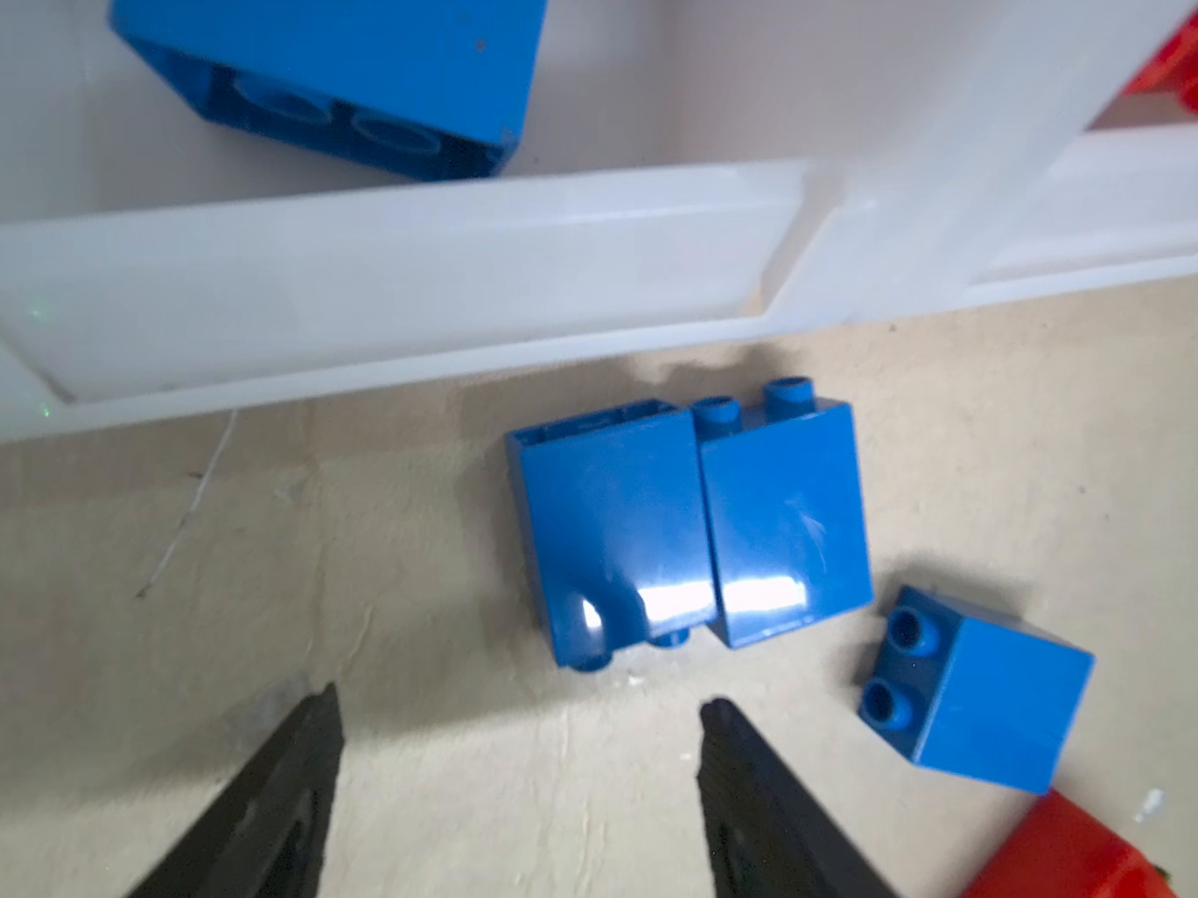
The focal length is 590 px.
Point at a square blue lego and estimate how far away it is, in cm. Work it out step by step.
Position in the image: (973, 691)
Endpoints: (946, 771), (1001, 614)
Span in pixels = sqrt((1001 - 946)^2 + (771 - 614)^2) = 166 px
Real span: about 3.4 cm
Depth = focal length * real span / span in pixels = 590 * 3.4 / 166 = 12.1 cm
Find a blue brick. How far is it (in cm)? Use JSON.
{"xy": [781, 457], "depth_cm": 11.1}
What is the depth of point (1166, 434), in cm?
14.6
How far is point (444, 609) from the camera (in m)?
0.116
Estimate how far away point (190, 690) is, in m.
0.108
